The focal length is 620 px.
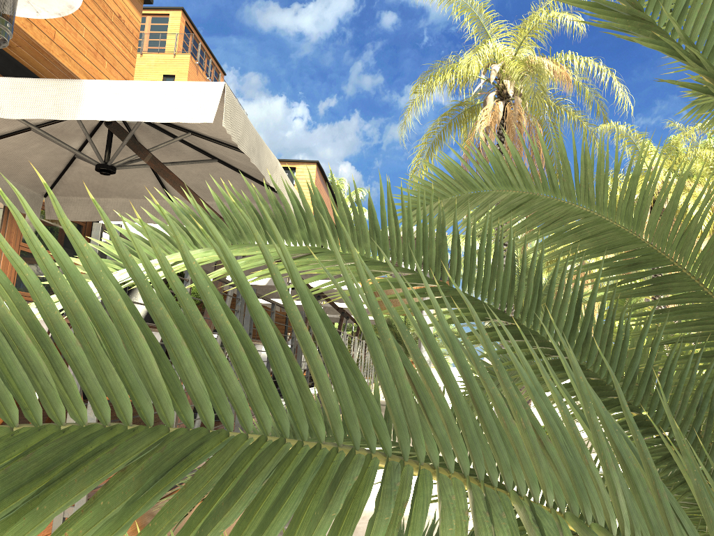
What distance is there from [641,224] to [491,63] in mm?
17256

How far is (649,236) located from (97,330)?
184cm

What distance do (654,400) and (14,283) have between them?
5.73m

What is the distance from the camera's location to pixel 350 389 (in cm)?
64

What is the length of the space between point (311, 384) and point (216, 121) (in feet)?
29.2

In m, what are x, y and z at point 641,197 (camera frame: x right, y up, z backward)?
(0.94, 0.19, -2.04)

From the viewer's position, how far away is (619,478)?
0.73m

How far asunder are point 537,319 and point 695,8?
28.7 inches

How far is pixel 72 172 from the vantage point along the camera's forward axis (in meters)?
5.12

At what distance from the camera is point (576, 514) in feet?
2.19

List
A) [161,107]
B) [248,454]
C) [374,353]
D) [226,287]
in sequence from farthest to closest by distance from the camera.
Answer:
[226,287]
[161,107]
[374,353]
[248,454]

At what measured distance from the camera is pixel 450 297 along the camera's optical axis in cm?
145

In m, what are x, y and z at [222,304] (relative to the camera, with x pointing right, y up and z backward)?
(-0.14, -0.05, -0.66)

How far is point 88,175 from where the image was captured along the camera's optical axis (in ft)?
16.9

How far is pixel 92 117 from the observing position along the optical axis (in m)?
2.97

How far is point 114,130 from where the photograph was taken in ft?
13.9

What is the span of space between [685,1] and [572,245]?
99cm

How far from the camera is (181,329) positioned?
0.63 meters

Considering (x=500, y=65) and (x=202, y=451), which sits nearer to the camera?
(x=202, y=451)

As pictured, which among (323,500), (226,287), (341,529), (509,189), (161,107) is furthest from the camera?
(226,287)

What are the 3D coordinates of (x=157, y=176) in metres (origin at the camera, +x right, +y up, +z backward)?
(-1.62, 0.65, -5.04)

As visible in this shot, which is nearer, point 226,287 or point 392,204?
point 392,204

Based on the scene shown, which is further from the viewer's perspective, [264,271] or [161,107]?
[161,107]
